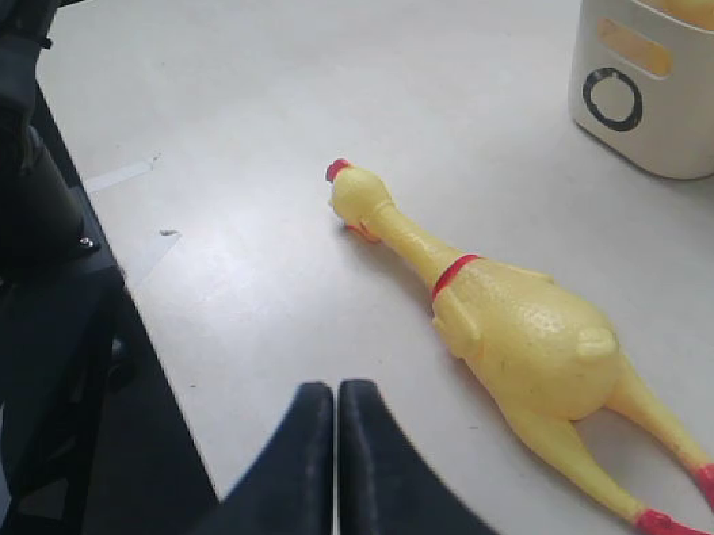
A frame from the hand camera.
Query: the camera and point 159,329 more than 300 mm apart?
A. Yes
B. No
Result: A
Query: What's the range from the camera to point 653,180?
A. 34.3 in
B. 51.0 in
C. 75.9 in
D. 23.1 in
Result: D
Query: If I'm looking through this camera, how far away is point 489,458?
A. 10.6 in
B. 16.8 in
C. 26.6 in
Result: B
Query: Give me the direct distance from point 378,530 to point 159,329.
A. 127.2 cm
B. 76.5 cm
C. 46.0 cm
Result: C
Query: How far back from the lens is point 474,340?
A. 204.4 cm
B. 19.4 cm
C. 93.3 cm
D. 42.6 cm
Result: D
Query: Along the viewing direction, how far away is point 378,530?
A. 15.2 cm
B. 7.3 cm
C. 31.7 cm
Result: B
